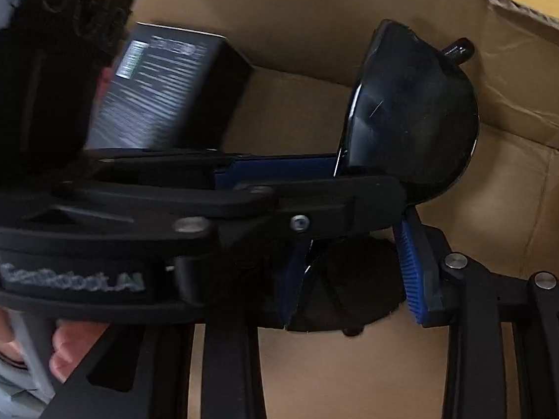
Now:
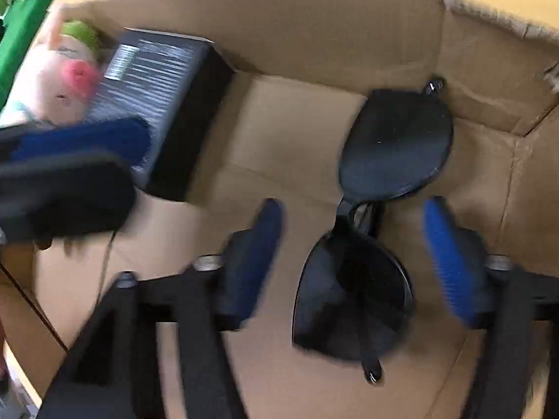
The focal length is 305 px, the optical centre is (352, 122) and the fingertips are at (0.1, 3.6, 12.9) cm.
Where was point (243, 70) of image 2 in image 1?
[262, 67]
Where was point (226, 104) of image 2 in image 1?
[246, 102]
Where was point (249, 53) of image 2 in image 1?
[268, 50]
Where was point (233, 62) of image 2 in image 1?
[250, 58]
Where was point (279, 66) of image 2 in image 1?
[298, 66]
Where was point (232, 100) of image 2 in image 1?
[252, 98]
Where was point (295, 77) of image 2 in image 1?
[316, 77]
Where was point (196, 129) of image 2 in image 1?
[215, 128]
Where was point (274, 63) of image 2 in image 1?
[292, 63]
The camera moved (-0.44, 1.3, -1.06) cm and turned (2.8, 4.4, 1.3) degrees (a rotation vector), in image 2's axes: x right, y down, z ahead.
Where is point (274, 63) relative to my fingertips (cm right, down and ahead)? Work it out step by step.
Match in image 1: (292, 63)
Lens distortion: too large to triangulate
Estimated depth: about 13.9 cm
Right of the camera: about -3.7 cm
Down from the camera: about -2.8 cm
From the fingertips = (right, down, depth) - fingertips = (-3.7, -2.8, 13.9) - (0.1, 3.6, 12.9) = (-3.8, -6.4, 1.0) cm
Between the fingers? no
